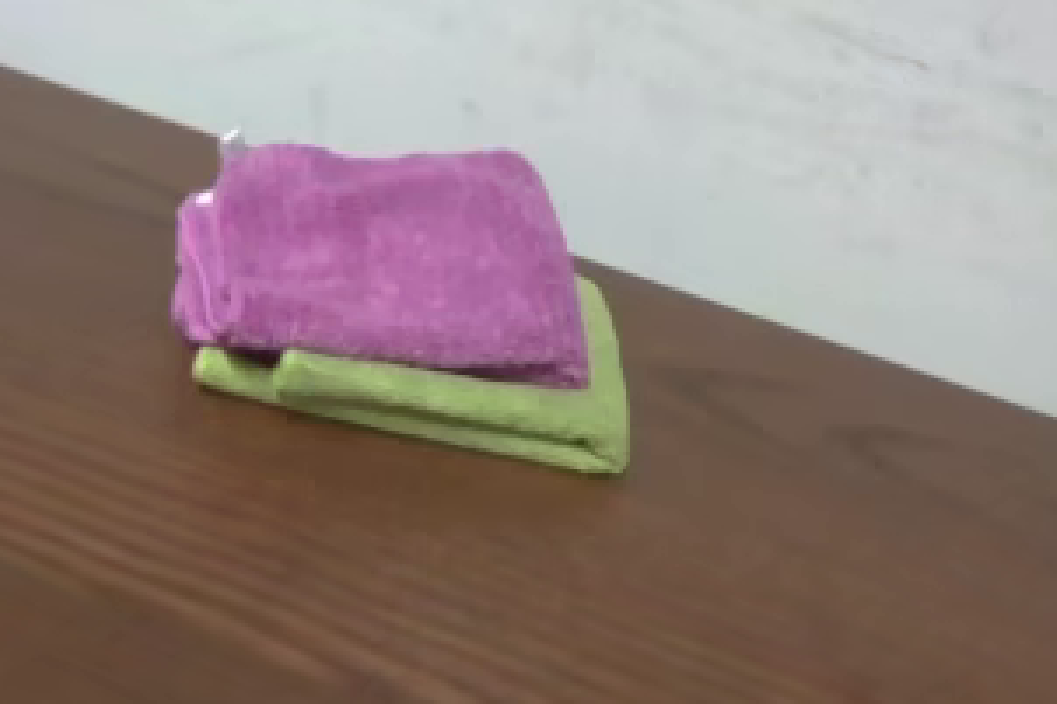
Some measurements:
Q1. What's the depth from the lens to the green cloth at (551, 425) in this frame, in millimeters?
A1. 438 millimeters

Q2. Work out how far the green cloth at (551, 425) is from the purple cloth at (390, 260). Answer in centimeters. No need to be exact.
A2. 9 centimeters

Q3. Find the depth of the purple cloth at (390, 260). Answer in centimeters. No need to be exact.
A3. 45 centimeters

